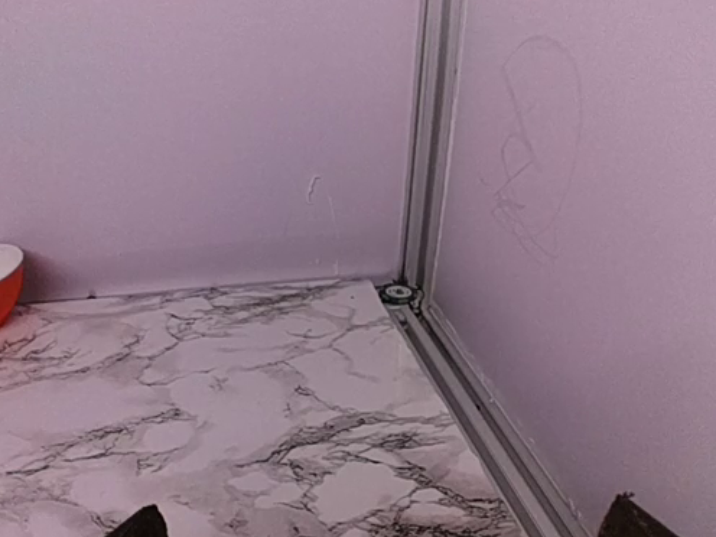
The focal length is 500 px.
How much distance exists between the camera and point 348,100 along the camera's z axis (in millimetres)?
459

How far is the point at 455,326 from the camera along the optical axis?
47.1 centimetres

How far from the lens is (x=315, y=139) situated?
46.6cm

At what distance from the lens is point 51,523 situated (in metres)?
0.212

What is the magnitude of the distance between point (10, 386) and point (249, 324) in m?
0.206

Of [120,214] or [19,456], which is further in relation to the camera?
[120,214]

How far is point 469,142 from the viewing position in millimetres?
428

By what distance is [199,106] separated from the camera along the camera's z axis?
0.426 m

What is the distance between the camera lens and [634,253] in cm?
24.1

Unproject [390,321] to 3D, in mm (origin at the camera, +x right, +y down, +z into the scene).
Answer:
(28, 45, 424)

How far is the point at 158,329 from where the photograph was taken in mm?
397

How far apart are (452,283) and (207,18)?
1.118ft

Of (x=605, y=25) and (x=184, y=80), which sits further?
(x=184, y=80)

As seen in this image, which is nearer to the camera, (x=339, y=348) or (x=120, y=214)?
(x=339, y=348)

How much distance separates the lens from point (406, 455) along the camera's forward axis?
0.283 m

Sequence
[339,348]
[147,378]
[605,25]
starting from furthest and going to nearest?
1. [339,348]
2. [147,378]
3. [605,25]

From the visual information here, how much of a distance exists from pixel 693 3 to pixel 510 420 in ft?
0.987

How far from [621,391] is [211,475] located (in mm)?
240

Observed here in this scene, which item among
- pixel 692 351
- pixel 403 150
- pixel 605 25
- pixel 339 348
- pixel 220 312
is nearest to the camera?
pixel 692 351

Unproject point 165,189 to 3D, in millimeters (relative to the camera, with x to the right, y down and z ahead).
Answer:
(-184, -76, 449)

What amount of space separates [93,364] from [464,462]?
0.281 metres

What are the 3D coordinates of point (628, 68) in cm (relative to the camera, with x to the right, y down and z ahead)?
(14.6, -11.1, 23.1)

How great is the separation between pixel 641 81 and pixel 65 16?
452mm
